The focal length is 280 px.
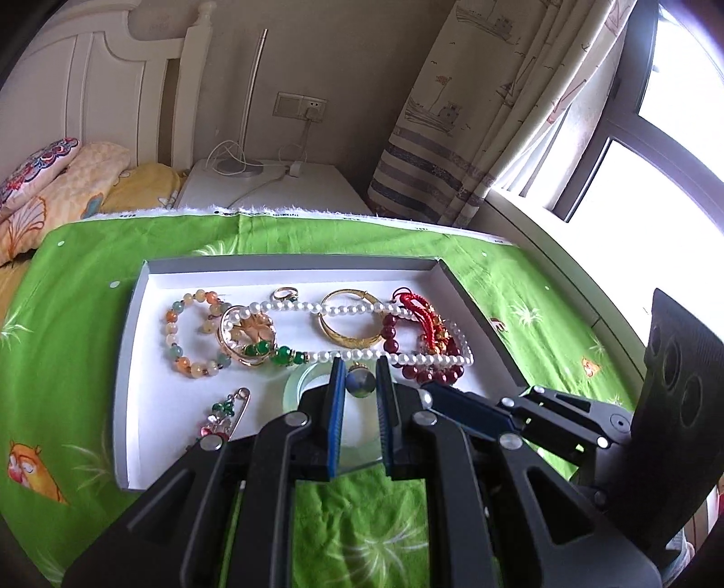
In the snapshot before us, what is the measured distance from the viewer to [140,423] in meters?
0.118

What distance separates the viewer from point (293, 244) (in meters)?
0.288

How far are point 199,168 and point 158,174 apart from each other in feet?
0.446

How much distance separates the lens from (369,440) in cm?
16.0

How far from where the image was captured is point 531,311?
13.61 inches

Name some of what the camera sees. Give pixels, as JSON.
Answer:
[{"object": "gold bangle", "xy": [351, 341]}]

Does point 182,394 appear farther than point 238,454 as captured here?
Yes

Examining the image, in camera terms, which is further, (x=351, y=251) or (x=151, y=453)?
(x=351, y=251)

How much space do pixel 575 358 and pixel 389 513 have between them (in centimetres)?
33.3

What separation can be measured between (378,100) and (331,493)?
1067mm

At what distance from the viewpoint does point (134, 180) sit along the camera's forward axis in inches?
21.24

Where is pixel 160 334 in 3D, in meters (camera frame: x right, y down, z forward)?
(-0.145, 0.026, 0.163)

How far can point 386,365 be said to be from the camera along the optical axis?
0.378ft

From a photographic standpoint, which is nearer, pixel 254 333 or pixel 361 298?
pixel 254 333

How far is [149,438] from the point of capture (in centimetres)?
11.4

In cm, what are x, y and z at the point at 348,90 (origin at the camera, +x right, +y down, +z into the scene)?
(-4.3, -70.8, 75.8)

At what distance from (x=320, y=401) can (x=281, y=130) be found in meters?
0.955

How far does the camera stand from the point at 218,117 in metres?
0.669
